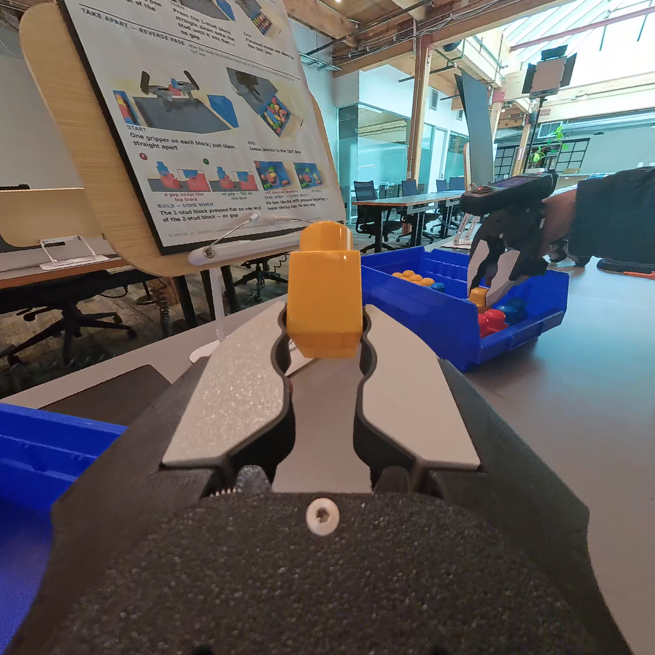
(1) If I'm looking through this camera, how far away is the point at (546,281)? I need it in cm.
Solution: Depth: 42.3 cm.
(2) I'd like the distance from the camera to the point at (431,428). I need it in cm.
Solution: The point at (431,428) sits about 7.0 cm away.
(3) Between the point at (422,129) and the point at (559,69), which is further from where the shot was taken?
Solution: The more distant is the point at (422,129).
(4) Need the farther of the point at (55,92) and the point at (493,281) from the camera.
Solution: My answer is the point at (493,281).
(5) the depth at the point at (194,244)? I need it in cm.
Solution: Around 29.6 cm.
